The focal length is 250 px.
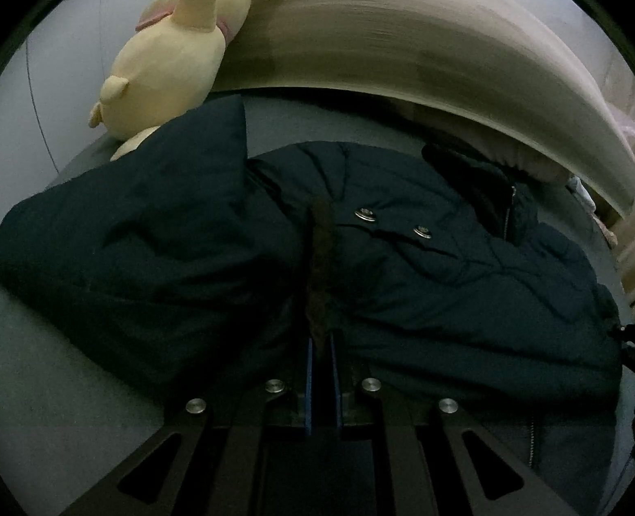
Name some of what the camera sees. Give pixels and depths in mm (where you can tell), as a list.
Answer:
- pale yellow plush toy (170, 65)
- beige padded headboard (399, 61): 289 mm

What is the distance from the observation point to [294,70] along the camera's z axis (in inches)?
13.42

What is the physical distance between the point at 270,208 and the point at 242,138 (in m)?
0.047

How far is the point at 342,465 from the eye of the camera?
0.279 ft

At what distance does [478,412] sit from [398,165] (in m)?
0.223

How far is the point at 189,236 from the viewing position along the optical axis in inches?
3.97

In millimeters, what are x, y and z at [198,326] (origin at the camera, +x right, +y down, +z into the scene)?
(-49, 28, 93)

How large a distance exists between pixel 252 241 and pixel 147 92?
9.96 inches

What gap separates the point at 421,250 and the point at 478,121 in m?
0.349

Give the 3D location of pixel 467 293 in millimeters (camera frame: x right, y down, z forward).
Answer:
(99, 23, 144)

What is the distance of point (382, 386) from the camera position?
7.4cm

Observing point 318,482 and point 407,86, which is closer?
point 318,482

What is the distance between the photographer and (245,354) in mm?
110

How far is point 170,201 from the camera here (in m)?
0.102

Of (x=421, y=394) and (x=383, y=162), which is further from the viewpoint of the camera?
(x=383, y=162)

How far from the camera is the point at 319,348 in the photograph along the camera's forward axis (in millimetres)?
115

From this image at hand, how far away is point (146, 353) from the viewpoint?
0.274 ft

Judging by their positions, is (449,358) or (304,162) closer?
(449,358)
